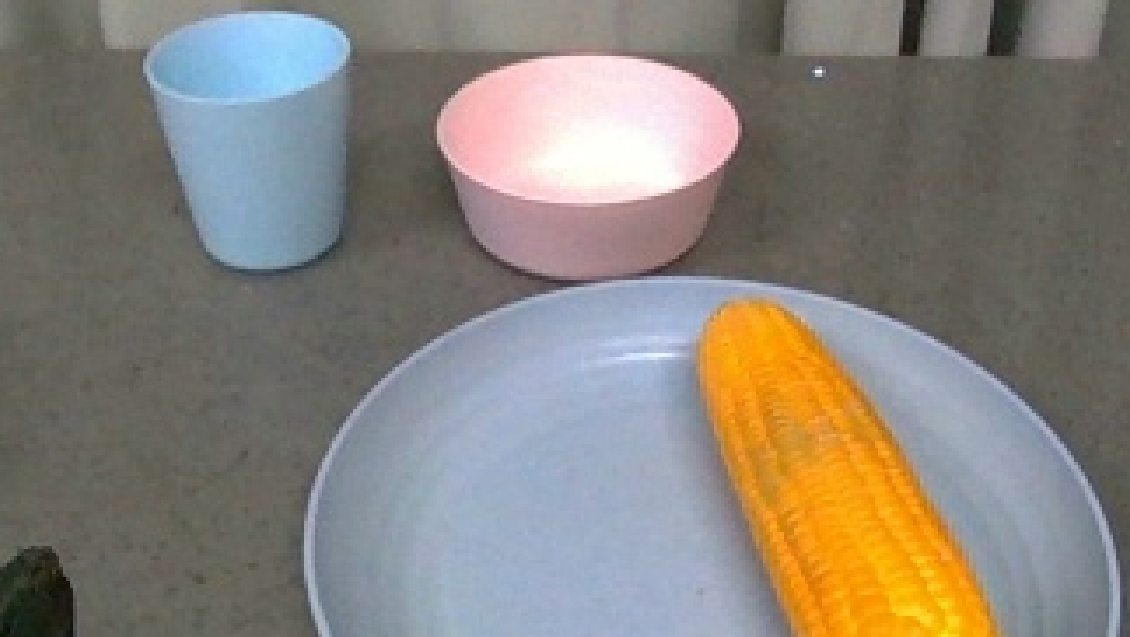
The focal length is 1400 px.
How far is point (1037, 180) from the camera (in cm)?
60.5
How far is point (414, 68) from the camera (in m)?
0.71
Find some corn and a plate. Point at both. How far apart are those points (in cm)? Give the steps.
Corn: pixel (890, 617), depth ≈ 33.7 cm
Plate: pixel (547, 617), depth ≈ 39.6 cm
Difference in the image plane ≈ 8.4 cm
Depth difference = 39.6 - 33.7 = 5.9 cm
Straight-line distance = √(difference in the image plane² + depth difference²) = √(8.4² + 5.9²) = 10.3 cm
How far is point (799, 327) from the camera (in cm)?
44.3
